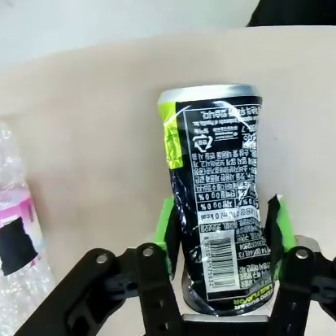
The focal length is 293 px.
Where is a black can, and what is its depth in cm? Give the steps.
Location: (214, 191)
Edge pixels: (174, 203), (258, 197)
Size in pixels = √((258 - 174)² + (203 - 197)²) = 84 px
Real size ≈ 3.7 cm
Depth = focal length × real size / size in pixels = 293 × 3.7 / 84 = 12.9 cm
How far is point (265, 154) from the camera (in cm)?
16.9
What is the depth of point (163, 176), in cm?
16.3
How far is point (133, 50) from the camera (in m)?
0.15
